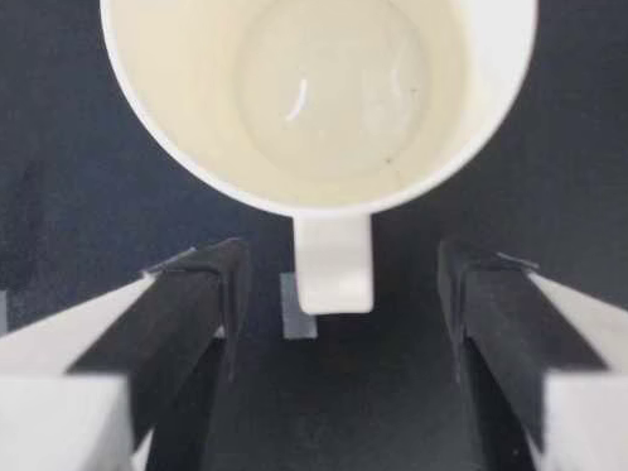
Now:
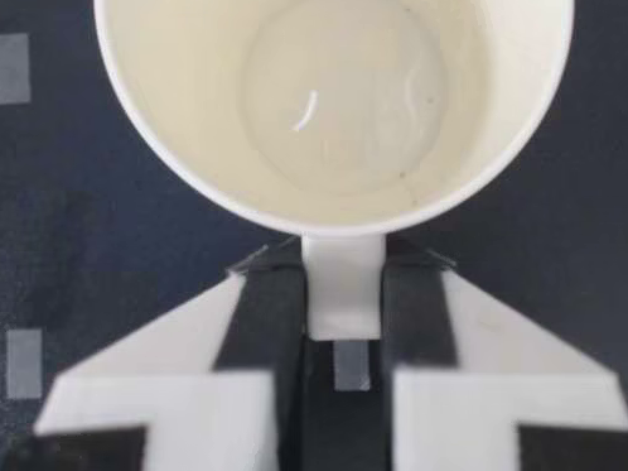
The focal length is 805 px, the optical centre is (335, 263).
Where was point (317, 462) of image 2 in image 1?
[269, 408]
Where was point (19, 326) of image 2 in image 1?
out of view
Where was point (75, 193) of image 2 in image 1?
[33, 163]
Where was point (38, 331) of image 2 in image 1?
[3, 293]
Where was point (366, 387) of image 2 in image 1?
[314, 335]
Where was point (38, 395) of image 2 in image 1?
hidden
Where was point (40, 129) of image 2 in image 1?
out of view
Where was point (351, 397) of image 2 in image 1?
[299, 345]
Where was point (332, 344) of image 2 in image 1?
[280, 296]
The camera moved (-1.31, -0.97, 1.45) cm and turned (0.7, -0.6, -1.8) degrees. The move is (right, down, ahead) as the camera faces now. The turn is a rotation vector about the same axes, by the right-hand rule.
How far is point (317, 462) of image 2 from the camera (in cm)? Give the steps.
Same point in image 1: (269, 408)
Lens distortion: small
Without the rotation = (269, 408) rotated by (-0.7, 0.6, 1.8) degrees = (273, 416)
Shift in y = 416 - 462 = -46 px
Pixels from centre = 416 - 263 = 153 px
Depth = (focal length * move down - pixels from centre * move ahead) / shift = (805 * (-0.97) - 153 * 1.45) / (-46) = (-780.85 - 221.85) / (-46) = -1002.7 / (-46) = 21.8 cm
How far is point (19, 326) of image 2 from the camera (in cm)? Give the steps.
Same point in image 1: out of view, so can't triangulate
Depth by eye ~ 21.9 cm
